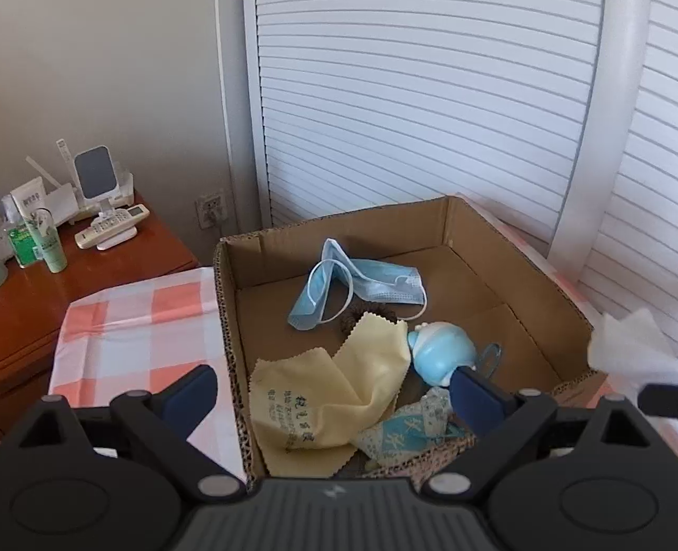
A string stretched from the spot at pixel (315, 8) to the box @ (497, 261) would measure 561 mm.
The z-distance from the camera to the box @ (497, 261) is 353 mm.
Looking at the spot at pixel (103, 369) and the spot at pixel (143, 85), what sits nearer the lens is the spot at pixel (103, 369).
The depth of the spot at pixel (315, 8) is 593 mm.
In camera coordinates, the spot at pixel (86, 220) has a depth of 621 mm.
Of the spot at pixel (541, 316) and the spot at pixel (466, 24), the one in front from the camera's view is the spot at pixel (541, 316).
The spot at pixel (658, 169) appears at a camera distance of 295 mm.
